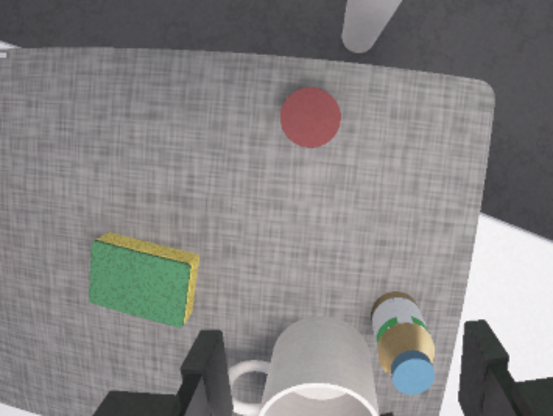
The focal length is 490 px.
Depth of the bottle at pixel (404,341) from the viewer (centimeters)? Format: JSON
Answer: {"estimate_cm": 33.5}
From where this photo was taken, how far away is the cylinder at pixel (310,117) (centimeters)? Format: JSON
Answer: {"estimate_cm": 37.4}
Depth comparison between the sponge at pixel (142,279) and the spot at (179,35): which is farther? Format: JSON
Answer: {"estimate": "spot at (179,35)"}
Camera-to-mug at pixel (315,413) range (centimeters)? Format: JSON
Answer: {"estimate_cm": 42.3}
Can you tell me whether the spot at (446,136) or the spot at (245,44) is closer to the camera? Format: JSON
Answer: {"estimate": "spot at (446,136)"}
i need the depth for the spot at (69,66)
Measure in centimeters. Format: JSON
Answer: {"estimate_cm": 41.3}
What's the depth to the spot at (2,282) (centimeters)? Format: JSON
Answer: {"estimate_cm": 46.7}
